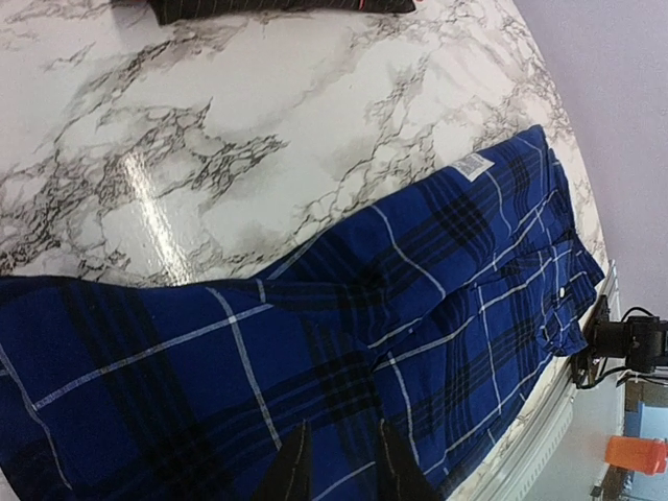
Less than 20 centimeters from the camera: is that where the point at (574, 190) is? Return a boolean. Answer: False
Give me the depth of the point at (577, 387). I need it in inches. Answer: 17.7
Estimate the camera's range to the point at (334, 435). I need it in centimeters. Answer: 19.3
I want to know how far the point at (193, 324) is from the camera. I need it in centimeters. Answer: 15.3
